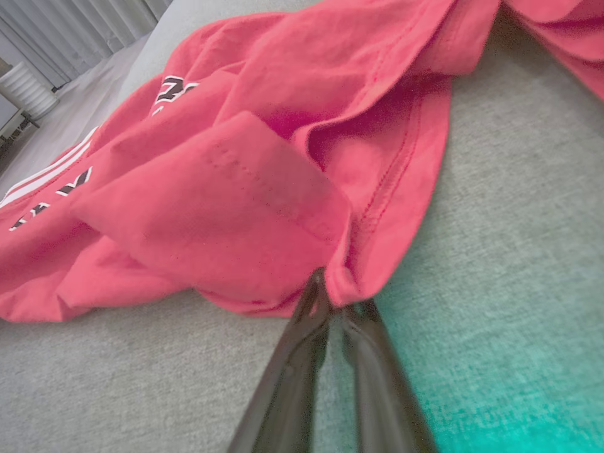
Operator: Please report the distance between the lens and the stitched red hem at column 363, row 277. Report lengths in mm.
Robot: 92 mm
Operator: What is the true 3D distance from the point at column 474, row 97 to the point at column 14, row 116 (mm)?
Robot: 3283 mm
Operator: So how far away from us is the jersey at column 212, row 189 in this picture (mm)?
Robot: 94 mm
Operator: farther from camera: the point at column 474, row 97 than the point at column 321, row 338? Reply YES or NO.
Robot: YES
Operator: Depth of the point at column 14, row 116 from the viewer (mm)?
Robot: 2455 mm
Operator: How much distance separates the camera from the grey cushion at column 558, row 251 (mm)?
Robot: 79 mm
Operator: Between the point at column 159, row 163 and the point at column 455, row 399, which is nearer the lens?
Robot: the point at column 455, row 399
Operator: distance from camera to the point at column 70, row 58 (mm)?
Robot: 3313 mm
